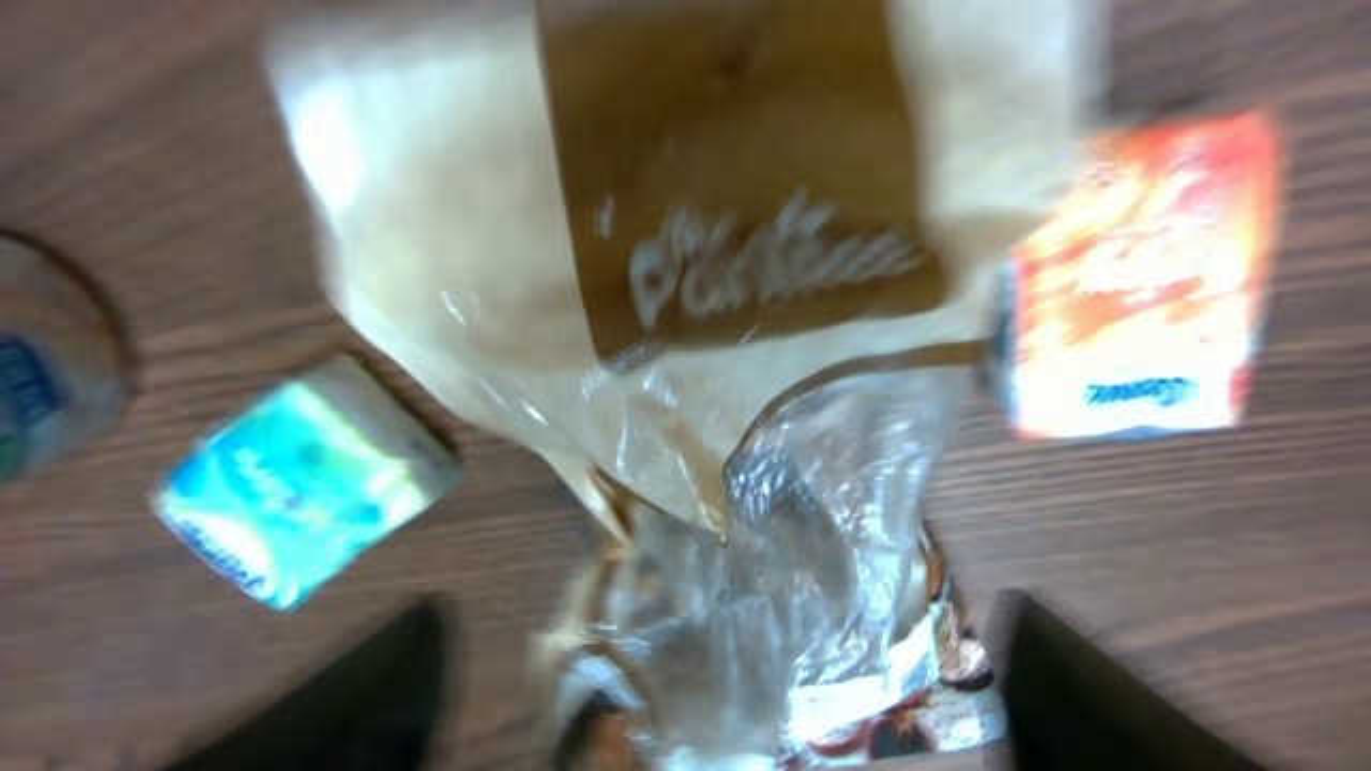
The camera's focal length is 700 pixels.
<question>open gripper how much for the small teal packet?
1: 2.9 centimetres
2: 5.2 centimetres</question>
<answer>2: 5.2 centimetres</answer>
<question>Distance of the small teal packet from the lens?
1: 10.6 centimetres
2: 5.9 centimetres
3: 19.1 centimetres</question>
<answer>3: 19.1 centimetres</answer>
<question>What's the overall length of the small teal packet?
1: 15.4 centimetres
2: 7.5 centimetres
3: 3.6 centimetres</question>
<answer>2: 7.5 centimetres</answer>
